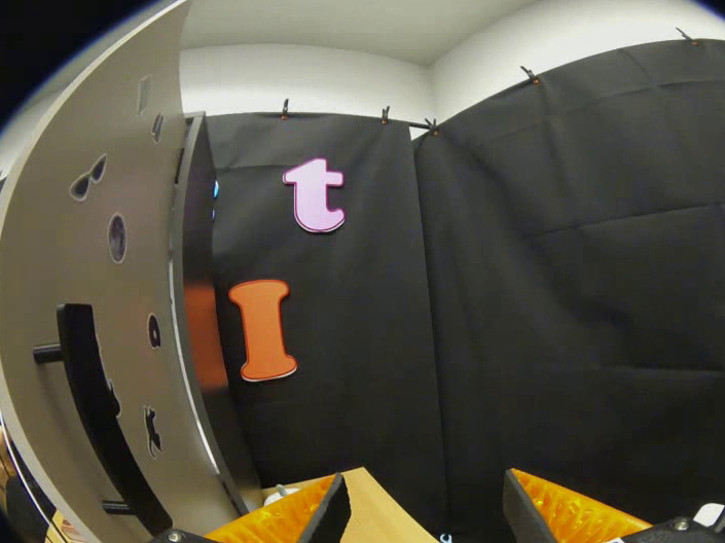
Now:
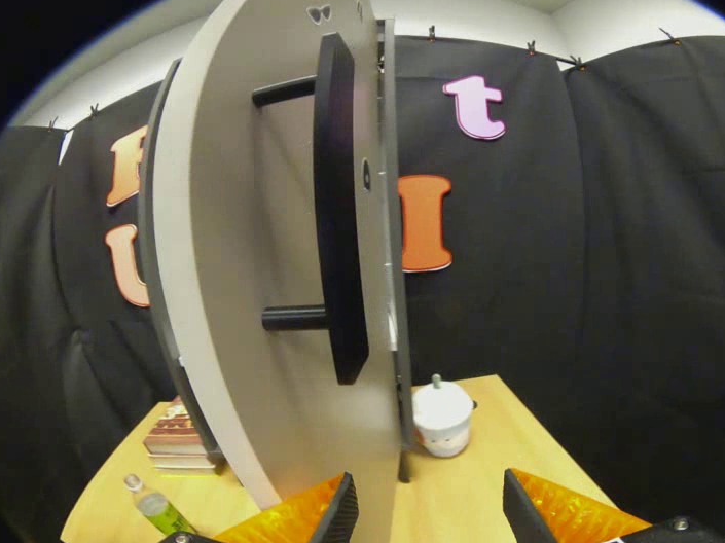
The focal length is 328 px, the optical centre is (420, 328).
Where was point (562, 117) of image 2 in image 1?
[406, 197]
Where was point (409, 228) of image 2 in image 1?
[250, 338]
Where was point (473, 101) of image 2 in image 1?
[312, 189]
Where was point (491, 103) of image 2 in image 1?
[330, 189]
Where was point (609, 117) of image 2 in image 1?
[452, 191]
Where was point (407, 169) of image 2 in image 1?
[244, 274]
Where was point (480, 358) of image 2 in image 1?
[343, 456]
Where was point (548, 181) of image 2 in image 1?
[390, 269]
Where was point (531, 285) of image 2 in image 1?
[381, 377]
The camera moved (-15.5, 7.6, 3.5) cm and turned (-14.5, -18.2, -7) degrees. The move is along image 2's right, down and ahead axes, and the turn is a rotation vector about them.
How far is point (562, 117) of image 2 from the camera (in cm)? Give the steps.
In image 1: (406, 197)
Lens distortion: too large to triangulate
Estimated depth ~ 87.7 cm
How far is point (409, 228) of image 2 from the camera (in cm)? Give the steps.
In image 1: (250, 338)
Lens distortion: too large to triangulate
Estimated depth ~ 91.5 cm
